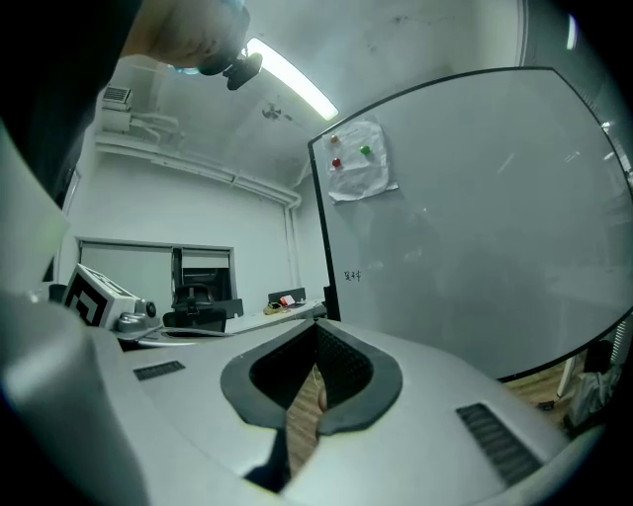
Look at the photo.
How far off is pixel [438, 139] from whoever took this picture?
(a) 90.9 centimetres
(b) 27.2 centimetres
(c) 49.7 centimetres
(b)
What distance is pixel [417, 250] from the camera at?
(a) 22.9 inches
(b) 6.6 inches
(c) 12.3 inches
(c)
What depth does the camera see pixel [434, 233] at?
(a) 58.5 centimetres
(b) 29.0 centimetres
(b)
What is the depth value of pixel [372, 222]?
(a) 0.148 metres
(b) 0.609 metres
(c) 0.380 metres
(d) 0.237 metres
(c)
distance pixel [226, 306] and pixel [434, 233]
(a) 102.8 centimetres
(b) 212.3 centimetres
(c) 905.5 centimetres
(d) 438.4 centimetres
(b)
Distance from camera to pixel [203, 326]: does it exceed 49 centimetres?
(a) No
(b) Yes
(b)
